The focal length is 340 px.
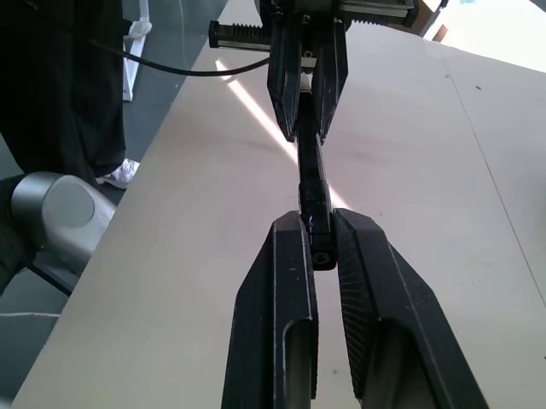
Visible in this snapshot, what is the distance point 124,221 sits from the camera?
0.265 m

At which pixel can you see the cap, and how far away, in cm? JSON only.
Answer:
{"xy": [317, 241], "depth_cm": 9.6}

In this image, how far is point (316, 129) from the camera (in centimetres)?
13.0

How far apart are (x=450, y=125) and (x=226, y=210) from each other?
0.347m

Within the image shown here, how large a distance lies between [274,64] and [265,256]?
0.096m

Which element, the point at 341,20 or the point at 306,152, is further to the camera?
the point at 341,20

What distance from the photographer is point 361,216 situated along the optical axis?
0.309ft

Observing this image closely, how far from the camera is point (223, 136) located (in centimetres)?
34.6

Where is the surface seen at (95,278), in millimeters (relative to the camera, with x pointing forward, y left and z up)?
(235, 122, -52)

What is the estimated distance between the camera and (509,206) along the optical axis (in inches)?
14.80

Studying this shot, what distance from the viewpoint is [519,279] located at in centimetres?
31.3

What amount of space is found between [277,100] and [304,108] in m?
0.013

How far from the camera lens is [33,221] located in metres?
0.364

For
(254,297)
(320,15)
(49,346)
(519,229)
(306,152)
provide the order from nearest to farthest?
(254,297), (306,152), (320,15), (49,346), (519,229)

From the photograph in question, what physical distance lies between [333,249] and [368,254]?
0.071 feet

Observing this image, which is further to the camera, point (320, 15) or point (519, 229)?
point (519, 229)

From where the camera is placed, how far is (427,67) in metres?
0.552

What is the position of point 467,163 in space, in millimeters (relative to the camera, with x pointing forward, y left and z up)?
(409, -243, 50)
